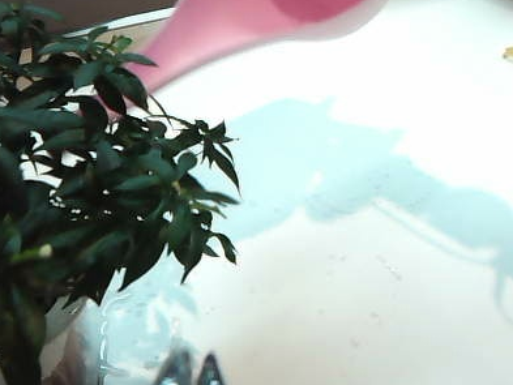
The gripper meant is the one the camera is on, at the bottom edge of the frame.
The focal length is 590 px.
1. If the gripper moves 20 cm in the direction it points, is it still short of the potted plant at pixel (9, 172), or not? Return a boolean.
False
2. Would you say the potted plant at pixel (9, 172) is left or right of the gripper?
The side of the gripper that the potted plant at pixel (9, 172) is on is the left.
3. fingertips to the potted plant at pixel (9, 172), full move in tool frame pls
Using the gripper's own axes, the move from the fingertips to the potted plant at pixel (9, 172) is 8.0 cm left, 3.5 cm down and 11.5 cm forward.
